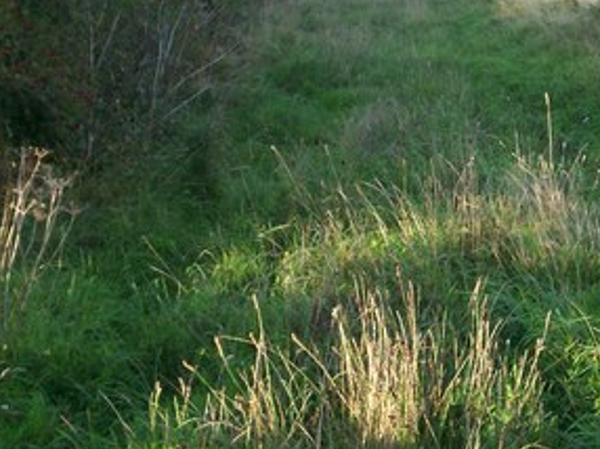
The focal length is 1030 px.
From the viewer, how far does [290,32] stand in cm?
1786

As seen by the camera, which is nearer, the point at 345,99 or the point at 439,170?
the point at 439,170

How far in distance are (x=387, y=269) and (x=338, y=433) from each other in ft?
6.00

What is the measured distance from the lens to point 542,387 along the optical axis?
4.64 m

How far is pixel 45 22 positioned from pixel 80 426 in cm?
425

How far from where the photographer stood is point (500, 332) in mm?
5371

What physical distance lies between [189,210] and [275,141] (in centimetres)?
239

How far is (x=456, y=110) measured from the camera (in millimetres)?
10714

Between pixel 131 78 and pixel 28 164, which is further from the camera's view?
pixel 131 78

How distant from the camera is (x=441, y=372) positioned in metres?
4.45

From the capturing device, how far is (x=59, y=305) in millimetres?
5832

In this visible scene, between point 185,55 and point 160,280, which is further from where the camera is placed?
point 185,55

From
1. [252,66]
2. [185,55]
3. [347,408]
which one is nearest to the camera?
[347,408]

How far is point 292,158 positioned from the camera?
9.26m

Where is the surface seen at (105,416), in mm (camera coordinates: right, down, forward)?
(-875, 874, 4874)

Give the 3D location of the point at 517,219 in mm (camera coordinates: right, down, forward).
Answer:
(1362, -32, 6365)

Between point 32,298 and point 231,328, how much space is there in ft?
3.60

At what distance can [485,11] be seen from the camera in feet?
69.9

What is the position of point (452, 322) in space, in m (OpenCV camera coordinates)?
(0.82, 0.53, 5.52)

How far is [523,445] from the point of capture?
416 centimetres

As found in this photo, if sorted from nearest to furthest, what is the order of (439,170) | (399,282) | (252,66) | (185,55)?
(399,282) < (439,170) < (185,55) < (252,66)

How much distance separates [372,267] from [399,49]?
34.1ft

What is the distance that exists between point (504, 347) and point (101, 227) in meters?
3.33
